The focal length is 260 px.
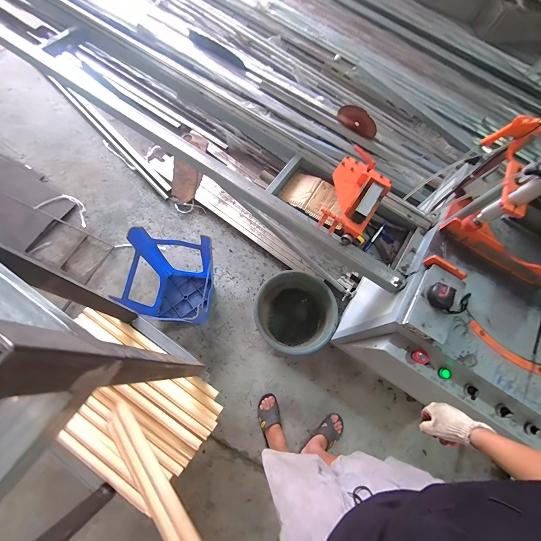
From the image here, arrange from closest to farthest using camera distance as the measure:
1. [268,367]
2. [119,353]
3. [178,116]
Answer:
1. [119,353]
2. [268,367]
3. [178,116]

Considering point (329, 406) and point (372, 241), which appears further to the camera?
point (329, 406)

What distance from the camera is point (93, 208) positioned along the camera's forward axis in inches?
61.75

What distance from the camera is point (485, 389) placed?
745mm

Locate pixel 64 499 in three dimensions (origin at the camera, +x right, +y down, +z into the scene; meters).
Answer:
(-0.865, 0.962, 1.102)

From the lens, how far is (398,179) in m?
1.622

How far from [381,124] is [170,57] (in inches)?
65.75

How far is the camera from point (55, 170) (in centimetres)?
164.7

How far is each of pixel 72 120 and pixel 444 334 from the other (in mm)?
2492

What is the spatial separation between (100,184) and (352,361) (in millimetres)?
1820

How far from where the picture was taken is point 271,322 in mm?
1363

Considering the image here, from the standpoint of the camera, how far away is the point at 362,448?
1.241 meters

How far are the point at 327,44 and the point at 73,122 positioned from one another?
193.4cm

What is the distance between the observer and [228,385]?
1.272m

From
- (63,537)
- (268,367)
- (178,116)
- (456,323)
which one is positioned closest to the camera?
(63,537)

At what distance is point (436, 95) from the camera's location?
6.260ft

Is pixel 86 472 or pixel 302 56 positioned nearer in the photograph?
pixel 86 472

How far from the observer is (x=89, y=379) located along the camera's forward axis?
0.826 ft

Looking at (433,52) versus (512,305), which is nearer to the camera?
(512,305)

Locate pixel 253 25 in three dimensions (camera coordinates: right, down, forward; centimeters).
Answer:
(-13.5, -196.4, 210.0)

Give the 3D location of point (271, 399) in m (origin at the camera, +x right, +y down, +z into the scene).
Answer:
(0.003, 0.619, 1.258)

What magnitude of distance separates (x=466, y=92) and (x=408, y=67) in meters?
0.503

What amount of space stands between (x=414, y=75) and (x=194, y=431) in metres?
2.559
